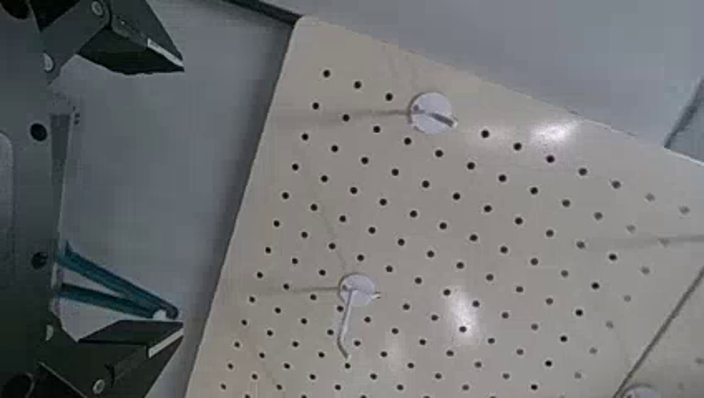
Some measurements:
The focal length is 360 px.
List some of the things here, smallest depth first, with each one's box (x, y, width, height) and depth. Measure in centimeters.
white plastic hook: [408, 93, 50, 41]; 29.9 cm
white pegboard: [189, 18, 515, 380]; 32.5 cm
white plastic hook: [337, 274, 43, 86]; 34.2 cm

